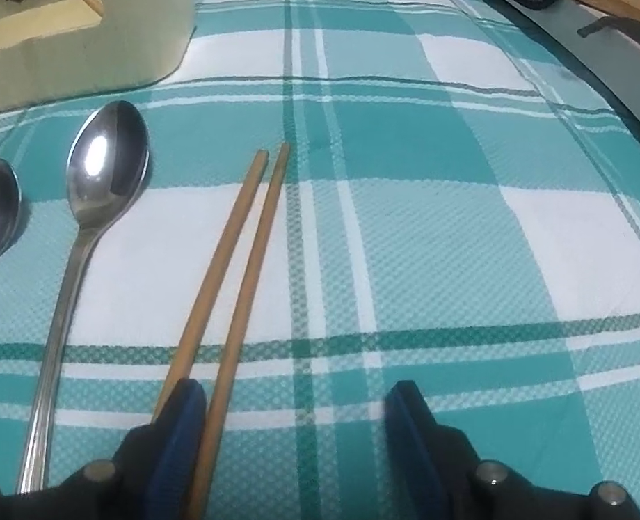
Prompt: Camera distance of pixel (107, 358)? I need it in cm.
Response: About 12.4 centimetres from the camera.

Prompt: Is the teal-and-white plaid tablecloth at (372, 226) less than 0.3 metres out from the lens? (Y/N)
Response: Y

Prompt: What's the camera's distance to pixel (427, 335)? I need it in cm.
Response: Approximately 13.8 centimetres.

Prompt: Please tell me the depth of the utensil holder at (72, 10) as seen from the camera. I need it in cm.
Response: It's 18.1 centimetres away.

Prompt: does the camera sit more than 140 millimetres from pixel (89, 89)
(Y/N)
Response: Y

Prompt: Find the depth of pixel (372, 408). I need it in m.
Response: Close to 0.122 metres.

